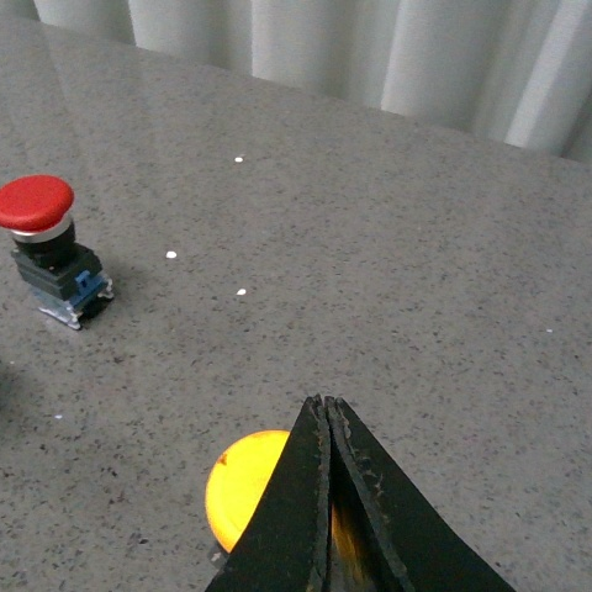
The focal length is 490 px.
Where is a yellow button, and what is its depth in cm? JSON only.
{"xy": [243, 469], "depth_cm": 14.3}
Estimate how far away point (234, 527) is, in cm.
13.3
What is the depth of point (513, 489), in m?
0.217
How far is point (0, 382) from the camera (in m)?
0.252
